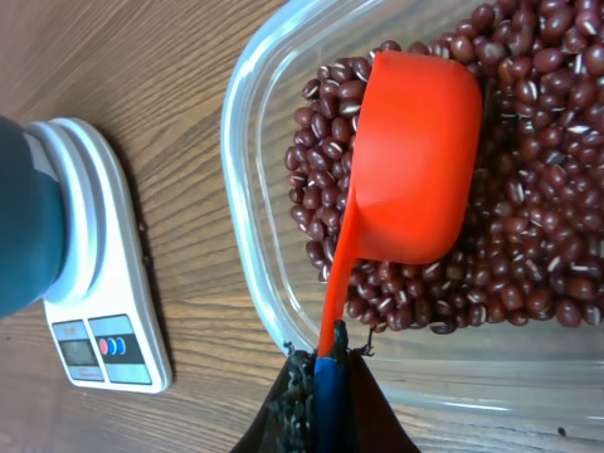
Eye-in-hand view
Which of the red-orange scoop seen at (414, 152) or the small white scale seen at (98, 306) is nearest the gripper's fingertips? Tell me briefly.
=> The closer one is the red-orange scoop.
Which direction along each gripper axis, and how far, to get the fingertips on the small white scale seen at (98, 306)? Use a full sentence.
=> Move the gripper 7.2 inches to the left, 4.4 inches down and 7.1 inches forward.
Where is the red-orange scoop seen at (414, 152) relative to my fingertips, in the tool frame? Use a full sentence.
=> Shift 0.7 inches to the right, 1.8 inches up and 1.0 inches forward.
